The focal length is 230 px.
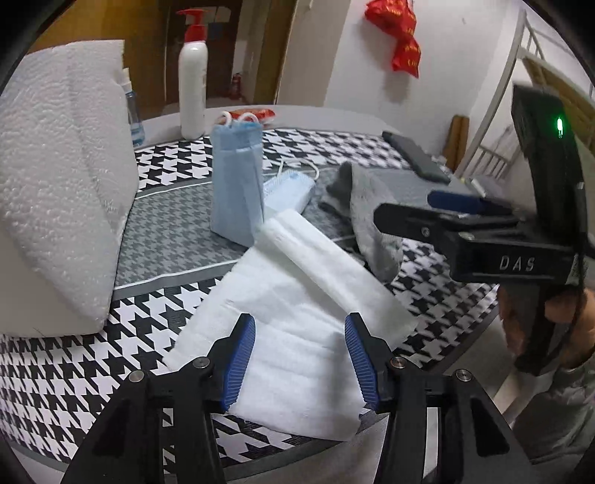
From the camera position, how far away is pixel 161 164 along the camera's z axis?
0.728 ft

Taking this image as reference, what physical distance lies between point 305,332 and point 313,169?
194 millimetres

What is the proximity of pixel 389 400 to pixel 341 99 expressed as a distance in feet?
4.881

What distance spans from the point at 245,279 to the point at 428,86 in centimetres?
193.2

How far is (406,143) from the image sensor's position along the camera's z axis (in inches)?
14.83

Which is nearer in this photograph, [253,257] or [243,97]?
[253,257]

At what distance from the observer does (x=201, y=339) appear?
117mm

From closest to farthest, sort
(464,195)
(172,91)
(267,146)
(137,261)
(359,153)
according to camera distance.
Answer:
(137,261) < (464,195) < (267,146) < (359,153) < (172,91)

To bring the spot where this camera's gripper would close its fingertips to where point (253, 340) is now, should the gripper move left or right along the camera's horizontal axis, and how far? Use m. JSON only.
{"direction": "left", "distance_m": 0.024}

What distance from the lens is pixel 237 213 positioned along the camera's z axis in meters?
0.147

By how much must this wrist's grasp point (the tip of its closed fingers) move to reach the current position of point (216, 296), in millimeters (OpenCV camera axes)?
(-50, -12, 1)

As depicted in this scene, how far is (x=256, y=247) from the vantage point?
149 millimetres

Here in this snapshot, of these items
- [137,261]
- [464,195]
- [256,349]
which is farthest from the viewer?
[464,195]

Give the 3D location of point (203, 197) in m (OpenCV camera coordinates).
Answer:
(-0.090, -0.058, 0.196)

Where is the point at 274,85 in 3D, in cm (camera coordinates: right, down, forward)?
(-29.0, -202.0, 208.9)

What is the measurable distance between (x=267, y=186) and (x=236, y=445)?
0.198 m

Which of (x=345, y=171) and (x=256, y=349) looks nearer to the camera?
(x=256, y=349)

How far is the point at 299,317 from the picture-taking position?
135mm

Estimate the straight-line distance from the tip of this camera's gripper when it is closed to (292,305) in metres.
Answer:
0.010

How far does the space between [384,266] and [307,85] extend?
1.580m

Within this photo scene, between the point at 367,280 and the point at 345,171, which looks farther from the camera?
the point at 345,171

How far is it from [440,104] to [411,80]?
0.446 m

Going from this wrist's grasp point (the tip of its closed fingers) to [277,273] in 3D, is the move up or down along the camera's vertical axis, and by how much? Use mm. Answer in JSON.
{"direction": "up", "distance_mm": 26}

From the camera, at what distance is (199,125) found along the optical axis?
25.7 cm

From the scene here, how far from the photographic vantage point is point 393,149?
36.5cm

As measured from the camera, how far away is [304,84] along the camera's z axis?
4.095ft

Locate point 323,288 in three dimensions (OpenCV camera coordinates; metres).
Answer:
(0.015, 0.018, 0.140)
